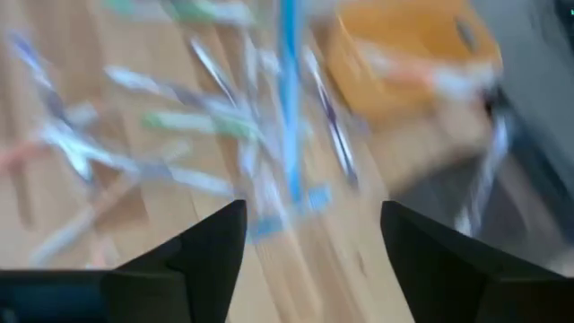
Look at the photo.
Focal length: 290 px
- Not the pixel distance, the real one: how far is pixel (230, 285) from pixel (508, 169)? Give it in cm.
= 46.1
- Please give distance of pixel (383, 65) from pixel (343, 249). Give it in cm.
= 22.7
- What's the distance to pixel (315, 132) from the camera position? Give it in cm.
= 35.6
